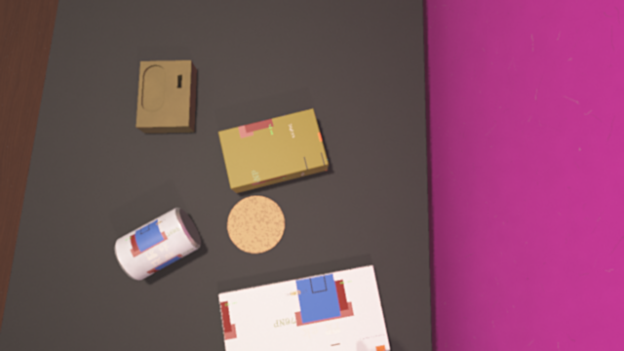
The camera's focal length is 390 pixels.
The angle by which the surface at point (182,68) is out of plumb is 90°.
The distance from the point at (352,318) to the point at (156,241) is 33 cm.
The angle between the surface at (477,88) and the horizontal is 90°.
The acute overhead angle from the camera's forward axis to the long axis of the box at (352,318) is 79°.
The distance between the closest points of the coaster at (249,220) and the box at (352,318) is 5 cm.
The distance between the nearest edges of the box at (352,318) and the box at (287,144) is 16 cm.
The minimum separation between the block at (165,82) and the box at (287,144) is 6 cm.
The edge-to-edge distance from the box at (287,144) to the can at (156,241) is 9 cm.
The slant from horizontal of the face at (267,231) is 0°.
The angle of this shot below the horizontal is 79°.
